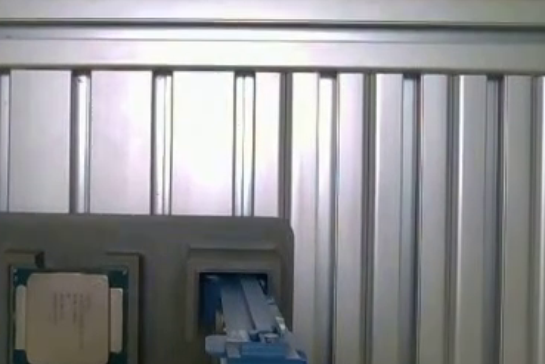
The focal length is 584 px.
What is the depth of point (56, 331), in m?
0.260
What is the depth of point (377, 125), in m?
0.278
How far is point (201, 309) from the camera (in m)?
0.257
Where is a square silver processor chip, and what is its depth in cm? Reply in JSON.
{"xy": [70, 316], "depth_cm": 26.0}
